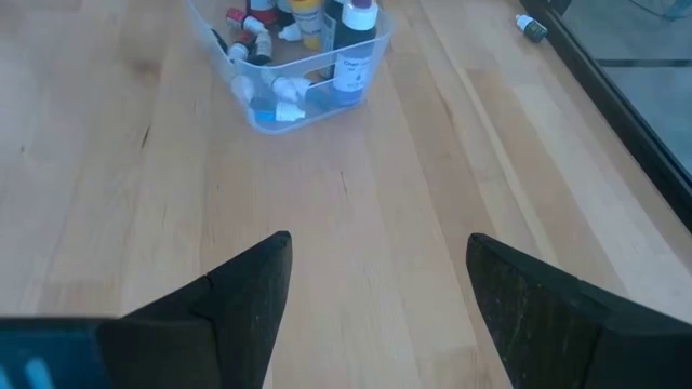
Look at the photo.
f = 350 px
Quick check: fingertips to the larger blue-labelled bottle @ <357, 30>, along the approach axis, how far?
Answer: roughly 20.8 cm
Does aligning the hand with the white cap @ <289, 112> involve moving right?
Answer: no
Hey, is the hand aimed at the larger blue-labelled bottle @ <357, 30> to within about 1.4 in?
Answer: no
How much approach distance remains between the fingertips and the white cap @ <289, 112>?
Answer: roughly 21.8 cm
